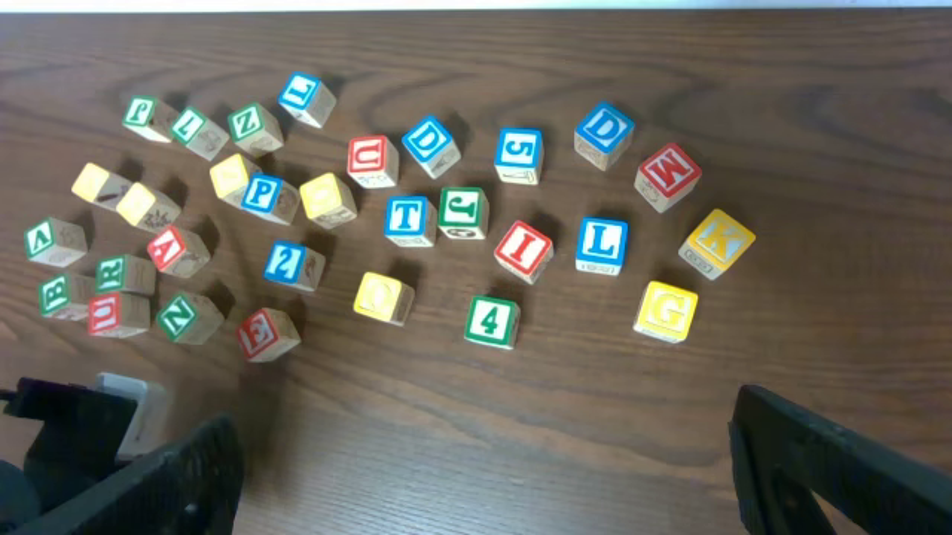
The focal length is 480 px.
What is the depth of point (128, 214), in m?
0.407
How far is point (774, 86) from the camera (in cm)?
34.9
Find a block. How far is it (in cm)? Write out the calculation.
Location: (722, 238)
Edges: (693, 267), (737, 223)
Size in the image = sqrt((737 - 693)**2 + (267 - 223)**2) = 62 px
Actual size ~ 3.8 cm
Depth = focal length * actual size / size in the image = 480 * 3.8 / 62 = 29.4 cm
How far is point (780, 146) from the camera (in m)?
0.338
